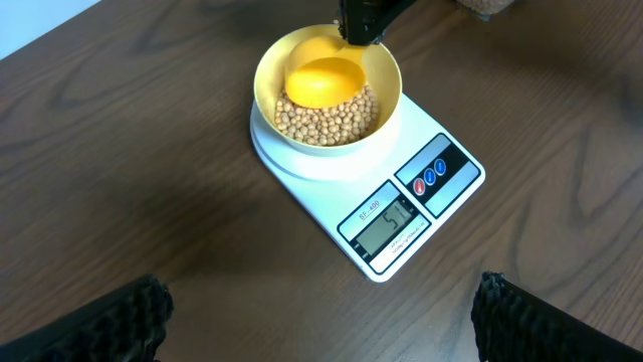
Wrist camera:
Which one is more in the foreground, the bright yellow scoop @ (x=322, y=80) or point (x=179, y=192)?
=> the bright yellow scoop @ (x=322, y=80)
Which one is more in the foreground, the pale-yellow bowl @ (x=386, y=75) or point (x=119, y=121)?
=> the pale-yellow bowl @ (x=386, y=75)
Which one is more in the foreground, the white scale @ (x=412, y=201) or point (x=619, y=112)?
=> the white scale @ (x=412, y=201)
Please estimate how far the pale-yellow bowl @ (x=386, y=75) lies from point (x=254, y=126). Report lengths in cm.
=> 12.6 cm
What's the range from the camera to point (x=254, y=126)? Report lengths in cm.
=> 30.1 cm
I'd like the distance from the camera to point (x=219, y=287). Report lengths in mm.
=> 283 mm
